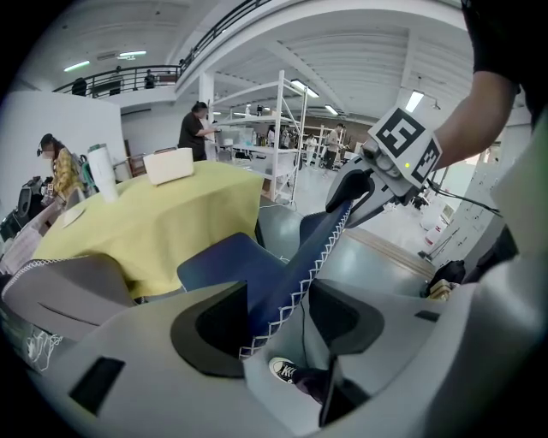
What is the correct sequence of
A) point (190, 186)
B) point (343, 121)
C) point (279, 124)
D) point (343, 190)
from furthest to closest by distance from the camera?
1. point (343, 121)
2. point (279, 124)
3. point (190, 186)
4. point (343, 190)

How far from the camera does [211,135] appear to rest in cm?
248.6

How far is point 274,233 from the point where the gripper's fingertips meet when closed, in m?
1.268

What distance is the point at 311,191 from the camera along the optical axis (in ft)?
11.007

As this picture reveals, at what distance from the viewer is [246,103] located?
2.036m

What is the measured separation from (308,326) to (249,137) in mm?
2639

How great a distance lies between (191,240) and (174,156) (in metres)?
0.361

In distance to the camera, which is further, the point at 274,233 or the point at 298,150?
the point at 298,150

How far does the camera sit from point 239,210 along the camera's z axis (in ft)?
1.846

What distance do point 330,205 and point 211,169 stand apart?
0.657m

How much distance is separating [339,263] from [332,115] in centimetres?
653.0

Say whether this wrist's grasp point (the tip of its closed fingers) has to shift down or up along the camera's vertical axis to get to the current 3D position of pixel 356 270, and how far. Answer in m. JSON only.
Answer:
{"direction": "down", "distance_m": 0.465}

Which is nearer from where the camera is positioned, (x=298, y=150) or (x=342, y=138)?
(x=298, y=150)

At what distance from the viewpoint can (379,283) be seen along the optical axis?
2.978ft

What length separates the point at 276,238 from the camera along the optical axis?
1.315 metres

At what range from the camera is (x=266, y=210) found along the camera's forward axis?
1.740 metres

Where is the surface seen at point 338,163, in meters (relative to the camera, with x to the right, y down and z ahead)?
(2.903, -2.415, 5.351)

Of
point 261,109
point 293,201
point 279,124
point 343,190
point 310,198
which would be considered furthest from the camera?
point 310,198

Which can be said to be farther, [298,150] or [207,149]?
[207,149]

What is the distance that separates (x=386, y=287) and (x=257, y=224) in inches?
49.94

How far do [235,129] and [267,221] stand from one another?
1.713 meters

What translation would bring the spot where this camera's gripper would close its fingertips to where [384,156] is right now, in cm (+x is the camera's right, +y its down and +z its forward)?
(14.9, -14.1, 3.4)

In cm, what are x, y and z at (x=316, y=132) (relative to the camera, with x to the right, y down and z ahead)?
(204.2, -419.8, 561.5)

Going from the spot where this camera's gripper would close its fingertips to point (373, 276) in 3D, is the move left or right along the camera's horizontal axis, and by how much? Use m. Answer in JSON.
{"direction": "right", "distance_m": 0.916}

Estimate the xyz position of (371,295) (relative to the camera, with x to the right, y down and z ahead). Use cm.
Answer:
(78.8, 65.4, 82.1)

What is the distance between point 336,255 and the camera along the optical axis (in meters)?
1.229

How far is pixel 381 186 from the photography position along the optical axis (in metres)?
0.156
